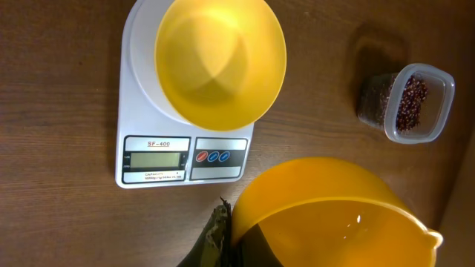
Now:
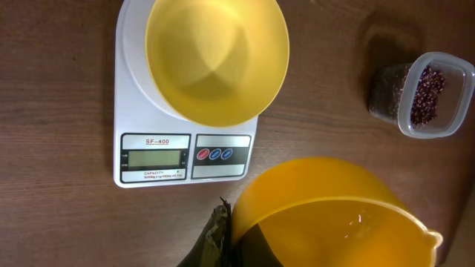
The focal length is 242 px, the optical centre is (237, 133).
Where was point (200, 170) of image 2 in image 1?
[198, 171]
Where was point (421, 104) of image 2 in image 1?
[405, 112]
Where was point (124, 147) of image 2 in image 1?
[126, 148]
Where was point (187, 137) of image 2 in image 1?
[187, 140]
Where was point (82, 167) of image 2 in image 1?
[85, 168]
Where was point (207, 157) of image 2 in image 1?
[205, 159]
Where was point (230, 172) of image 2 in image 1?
[227, 174]
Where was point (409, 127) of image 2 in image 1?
[394, 132]
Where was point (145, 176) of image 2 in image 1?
[145, 177]
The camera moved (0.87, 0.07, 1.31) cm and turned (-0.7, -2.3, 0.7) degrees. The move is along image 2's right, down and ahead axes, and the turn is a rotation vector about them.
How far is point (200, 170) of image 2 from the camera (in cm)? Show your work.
In image 1: (198, 171)
Lens distortion: small
Without the rotation = (198, 171) rotated by (0.7, 2.3, -0.7) degrees = (208, 168)
Parallax in x = 208 - 200 = 8 px, too small to triangulate
Estimated depth ≈ 27.7 cm
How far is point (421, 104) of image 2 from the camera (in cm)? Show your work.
In image 1: (405, 112)
Lens distortion: small
Without the rotation = (405, 112) rotated by (0.7, 2.3, -0.7) degrees = (420, 106)
Parallax in y = 106 - 104 = 2 px, too small to triangulate
Estimated depth ≈ 39.3 cm
